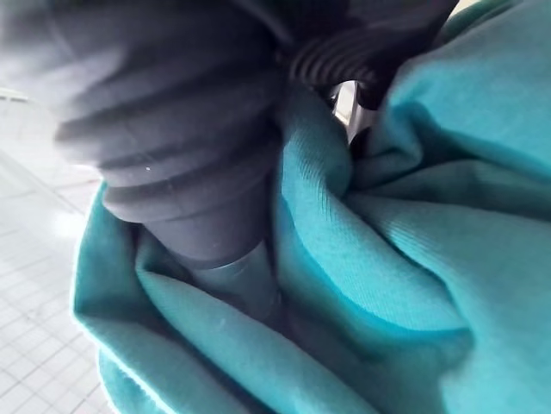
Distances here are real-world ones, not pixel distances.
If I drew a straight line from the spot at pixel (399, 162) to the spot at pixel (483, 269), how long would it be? Somewhere around 1.2 in.
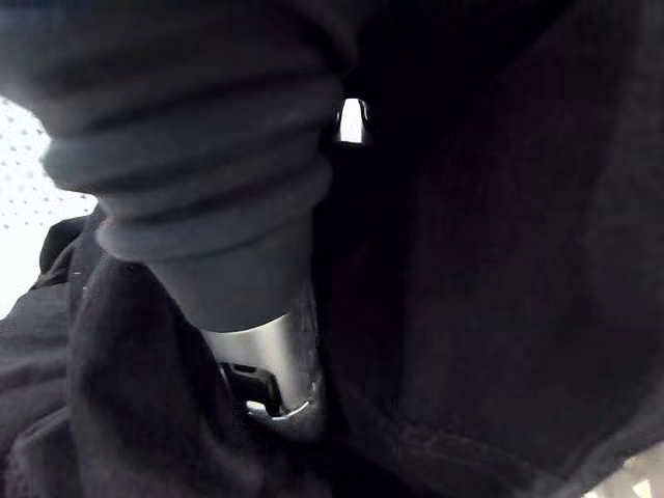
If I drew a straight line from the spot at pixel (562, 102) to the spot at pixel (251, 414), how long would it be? Somewhere around 3.7 in.
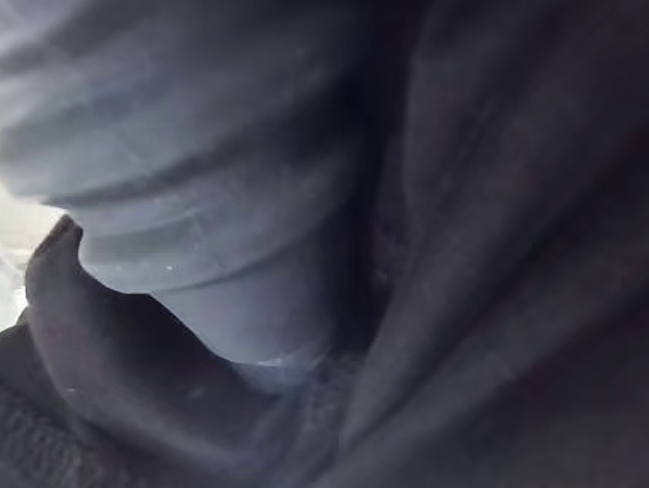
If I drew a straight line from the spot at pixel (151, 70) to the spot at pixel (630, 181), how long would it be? Somewhere around 3.0 in.
